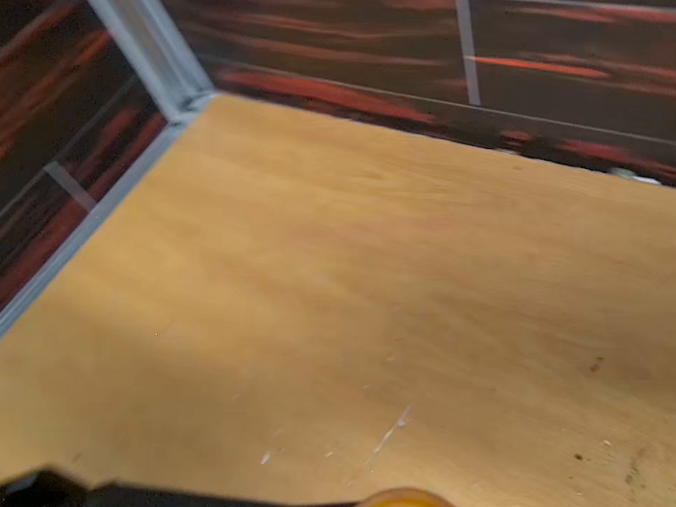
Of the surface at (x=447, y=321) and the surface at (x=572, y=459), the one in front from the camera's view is the surface at (x=572, y=459).
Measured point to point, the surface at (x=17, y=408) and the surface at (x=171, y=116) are 41.9 cm apart.
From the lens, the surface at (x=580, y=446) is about 30.4 cm away.
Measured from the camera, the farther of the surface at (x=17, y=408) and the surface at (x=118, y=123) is the surface at (x=118, y=123).
